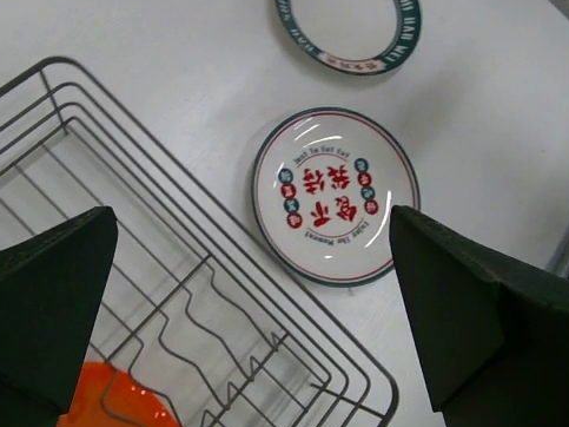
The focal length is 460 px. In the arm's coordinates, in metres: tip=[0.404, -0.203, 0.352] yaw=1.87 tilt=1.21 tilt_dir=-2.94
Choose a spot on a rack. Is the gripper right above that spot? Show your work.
Rack: pixel (210, 324)
Going straight down, the gripper lands at: (182, 281)
Offset right in the picture ≈ 0.030 m
Offset up in the picture ≈ -0.042 m
Picture right, in the arm's axes = (cos(yaw), sin(yaw)) = (cos(1.87), sin(1.87)) = (-0.295, 0.956)
Picture up, in the arm's axes = (-sin(yaw), cos(yaw)) = (-0.956, -0.295)
Move = offset right * picture right + offset up * picture up = 0.030 * (-0.295, 0.956) + (-0.042) * (-0.956, -0.295) = (0.031, 0.041) m
New position = tip + move = (0.404, -0.203) + (0.031, 0.041) = (0.435, -0.162) m
Length of the move = sqrt(0.031^2 + 0.041^2) = 0.051 m
Lined up (within 0.02 m)? 0.051 >= 0.02, so no
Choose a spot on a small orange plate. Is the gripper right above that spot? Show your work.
Small orange plate: pixel (107, 407)
Going straight down, the gripper lands at: (182, 281)
Offset right in the picture ≈ -0.059 m
Offset up in the picture ≈ -0.106 m
Picture right, in the arm's axes = (cos(yaw), sin(yaw)) = (cos(1.87), sin(1.87)) = (-0.295, 0.956)
Picture up, in the arm's axes = (-sin(yaw), cos(yaw)) = (-0.956, -0.295)
Move = offset right * picture right + offset up * picture up = -0.059 * (-0.295, 0.956) + (-0.106) * (-0.956, -0.295) = (0.119, -0.025) m
New position = tip + move = (0.404, -0.203) + (0.119, -0.025) = (0.523, -0.228) m
Length of the move = sqrt(0.119^2 + (-0.025)^2) = 0.122 m
Lined up (within 0.02 m)? 0.122 >= 0.02, so no
